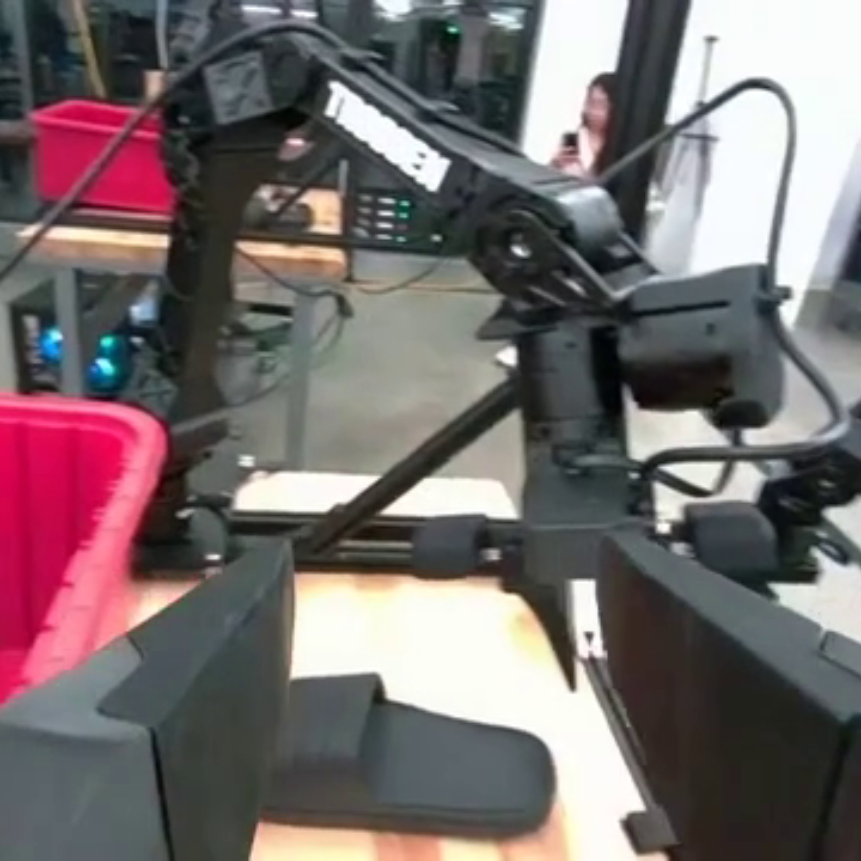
Question: how far to the black slide at (391, 766) from gripper tips in each direction
[cm] Format: JSON Use signs: + is left and down and forward.
Answer: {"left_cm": 0.6, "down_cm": 31.3, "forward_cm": 29.9}

